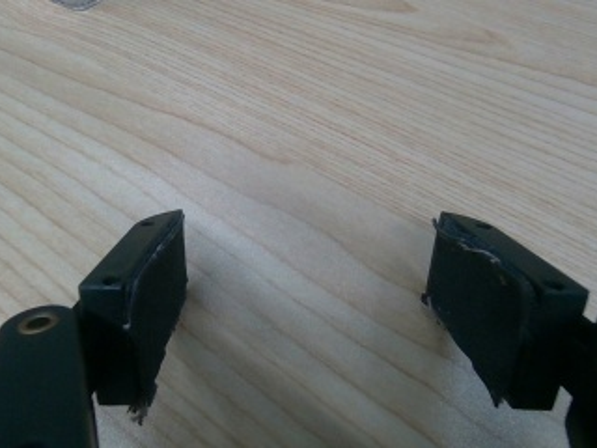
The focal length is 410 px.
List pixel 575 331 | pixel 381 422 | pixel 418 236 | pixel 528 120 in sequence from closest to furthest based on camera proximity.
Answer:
pixel 575 331
pixel 381 422
pixel 418 236
pixel 528 120

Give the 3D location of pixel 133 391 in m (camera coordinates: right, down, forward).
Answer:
(-0.027, 0.028, 0.065)

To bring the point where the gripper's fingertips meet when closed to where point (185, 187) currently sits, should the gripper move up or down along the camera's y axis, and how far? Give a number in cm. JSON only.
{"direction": "up", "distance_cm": 1.7}

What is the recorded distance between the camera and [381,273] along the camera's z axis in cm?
11.1

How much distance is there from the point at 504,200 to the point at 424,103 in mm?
42

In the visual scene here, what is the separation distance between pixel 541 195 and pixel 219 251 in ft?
0.319

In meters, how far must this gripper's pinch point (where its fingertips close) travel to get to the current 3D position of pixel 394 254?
0.026

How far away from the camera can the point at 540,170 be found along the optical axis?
0.430 feet

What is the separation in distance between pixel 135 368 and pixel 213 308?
0.039 m

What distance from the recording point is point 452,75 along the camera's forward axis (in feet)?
0.491

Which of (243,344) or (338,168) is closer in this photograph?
(243,344)

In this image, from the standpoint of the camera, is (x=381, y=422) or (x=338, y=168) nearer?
(x=381, y=422)

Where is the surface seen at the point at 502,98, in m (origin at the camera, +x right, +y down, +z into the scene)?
(0.071, -0.044, 0.146)

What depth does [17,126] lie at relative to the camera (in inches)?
5.03

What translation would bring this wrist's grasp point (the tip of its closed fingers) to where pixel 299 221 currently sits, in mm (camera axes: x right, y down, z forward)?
(0, -7, 4)

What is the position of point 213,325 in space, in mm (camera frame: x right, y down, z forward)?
(-22, 26, 101)

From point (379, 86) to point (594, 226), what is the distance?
7.8 centimetres

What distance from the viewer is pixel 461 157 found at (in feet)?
0.432

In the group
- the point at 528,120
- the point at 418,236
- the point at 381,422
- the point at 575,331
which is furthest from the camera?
the point at 528,120

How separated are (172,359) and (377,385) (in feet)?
0.162

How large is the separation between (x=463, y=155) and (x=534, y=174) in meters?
0.022

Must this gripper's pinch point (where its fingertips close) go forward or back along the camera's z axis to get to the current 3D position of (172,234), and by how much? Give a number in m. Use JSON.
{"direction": "back", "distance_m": 0.031}

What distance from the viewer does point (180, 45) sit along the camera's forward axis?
0.150m

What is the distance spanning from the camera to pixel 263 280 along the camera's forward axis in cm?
10.8

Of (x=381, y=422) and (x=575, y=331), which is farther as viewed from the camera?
(x=381, y=422)

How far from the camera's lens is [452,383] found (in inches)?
3.88

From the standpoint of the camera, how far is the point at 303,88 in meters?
0.143
